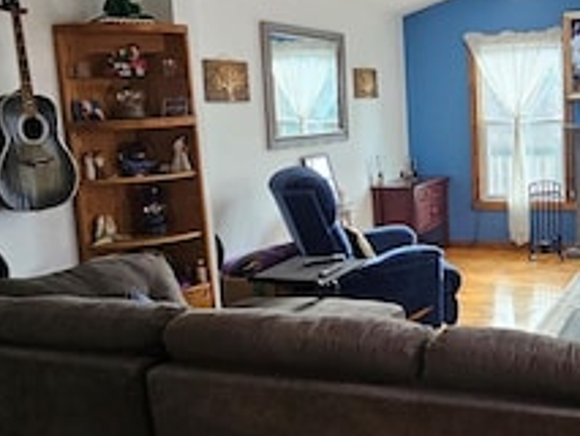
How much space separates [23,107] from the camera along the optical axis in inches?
137

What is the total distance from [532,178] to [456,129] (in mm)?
882

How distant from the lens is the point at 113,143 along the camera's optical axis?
4018 millimetres

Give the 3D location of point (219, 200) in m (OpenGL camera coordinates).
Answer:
(-0.38, 0.12, -4.81)

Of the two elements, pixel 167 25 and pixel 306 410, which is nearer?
pixel 306 410

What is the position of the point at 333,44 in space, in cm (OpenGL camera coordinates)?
(38, 138, -574)

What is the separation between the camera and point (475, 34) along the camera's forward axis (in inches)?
248

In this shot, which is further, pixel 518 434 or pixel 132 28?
pixel 132 28

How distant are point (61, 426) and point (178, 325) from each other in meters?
0.46

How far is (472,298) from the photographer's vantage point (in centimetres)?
496

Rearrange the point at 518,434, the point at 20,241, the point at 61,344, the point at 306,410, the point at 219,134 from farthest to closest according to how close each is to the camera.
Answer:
the point at 219,134 → the point at 20,241 → the point at 61,344 → the point at 306,410 → the point at 518,434

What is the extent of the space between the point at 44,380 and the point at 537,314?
3.08m

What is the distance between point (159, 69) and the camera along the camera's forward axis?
394cm

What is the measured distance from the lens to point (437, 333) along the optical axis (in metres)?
1.77

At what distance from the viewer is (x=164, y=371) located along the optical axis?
6.77 feet

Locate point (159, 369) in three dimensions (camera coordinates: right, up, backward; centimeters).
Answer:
(-31, -40, -209)

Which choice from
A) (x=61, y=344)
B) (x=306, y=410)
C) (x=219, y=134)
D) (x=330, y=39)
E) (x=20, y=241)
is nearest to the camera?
(x=306, y=410)

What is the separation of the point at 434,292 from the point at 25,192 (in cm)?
191

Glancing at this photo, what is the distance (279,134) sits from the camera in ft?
17.3

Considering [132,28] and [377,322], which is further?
[132,28]

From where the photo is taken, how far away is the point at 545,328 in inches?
162

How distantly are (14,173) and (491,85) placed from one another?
4176mm

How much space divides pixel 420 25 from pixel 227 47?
2484 mm
